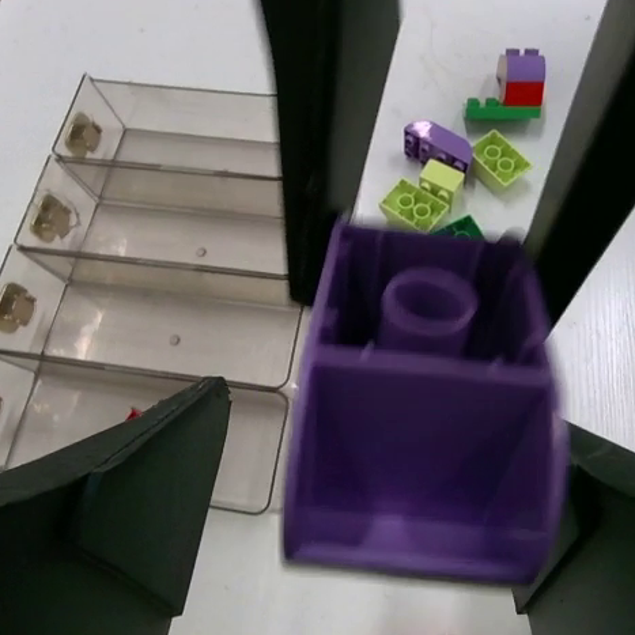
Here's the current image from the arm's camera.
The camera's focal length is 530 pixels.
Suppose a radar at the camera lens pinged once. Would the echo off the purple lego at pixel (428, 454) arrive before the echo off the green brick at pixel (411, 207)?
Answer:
yes
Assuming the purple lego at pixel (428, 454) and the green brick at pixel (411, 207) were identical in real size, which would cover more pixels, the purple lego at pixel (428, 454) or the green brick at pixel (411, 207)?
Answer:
the purple lego
